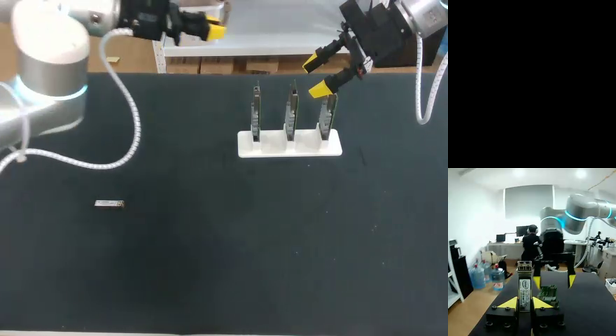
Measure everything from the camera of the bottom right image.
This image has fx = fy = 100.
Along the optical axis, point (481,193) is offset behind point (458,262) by 0.89 m.
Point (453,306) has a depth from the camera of 1.05 m.
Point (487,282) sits 1.91 m from the camera.
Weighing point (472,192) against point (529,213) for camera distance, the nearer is point (472,192).
